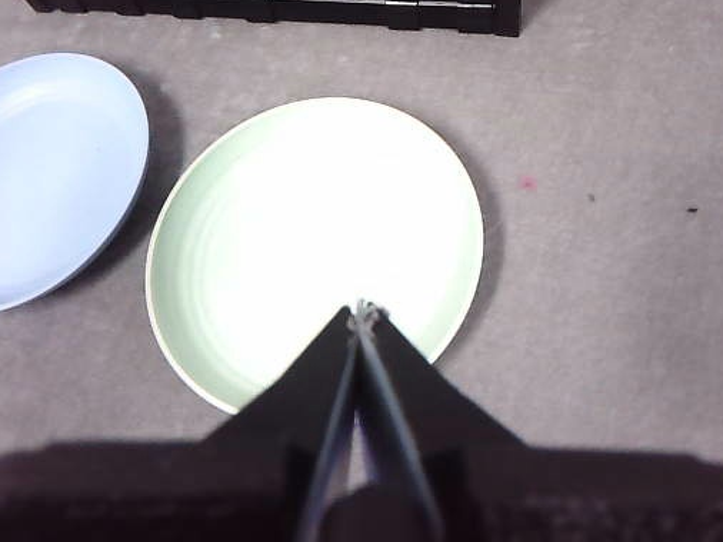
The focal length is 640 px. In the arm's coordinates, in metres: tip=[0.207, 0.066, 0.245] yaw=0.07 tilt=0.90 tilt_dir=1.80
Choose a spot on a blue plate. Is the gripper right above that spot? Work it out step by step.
Blue plate: at (19, 178)
Where the gripper would land: (451, 483)
Gap right in the picture ≈ -0.297 m
Gap up in the picture ≈ 0.202 m
Picture right, in the arm's axes = (cos(yaw), sin(yaw)) = (cos(0.07), sin(0.07)) = (0.998, 0.070)
Picture up, in the arm's axes = (-sin(yaw), cos(yaw)) = (-0.070, 0.998)
Move = gap right * picture right + gap up * picture up = -0.297 * (0.998, 0.070) + 0.202 * (-0.070, 0.998) = (-0.311, 0.181) m
Goal = tip + move = (0.207, 0.066) + (-0.311, 0.181) = (-0.104, 0.247) m
Length of the move = sqrt((-0.311)^2 + 0.181^2) = 0.360 m
Lined up (within 0.02 m)? 0.360 >= 0.02, so no
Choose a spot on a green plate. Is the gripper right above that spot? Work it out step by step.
Green plate: at (313, 233)
Where the gripper would land: (451, 483)
Gap right in the picture ≈ -0.077 m
Gap up in the picture ≈ 0.142 m
Picture right, in the arm's axes = (cos(yaw), sin(yaw)) = (cos(0.07), sin(0.07)) = (0.998, 0.070)
Picture up, in the arm's axes = (-sin(yaw), cos(yaw)) = (-0.070, 0.998)
Move = gap right * picture right + gap up * picture up = -0.077 * (0.998, 0.070) + 0.142 * (-0.070, 0.998) = (-0.087, 0.136) m
Goal = tip + move = (0.207, 0.066) + (-0.087, 0.136) = (0.120, 0.202) m
Length of the move = sqrt((-0.087)^2 + 0.136^2) = 0.161 m
Lined up (within 0.02 m)? 0.161 >= 0.02, so no
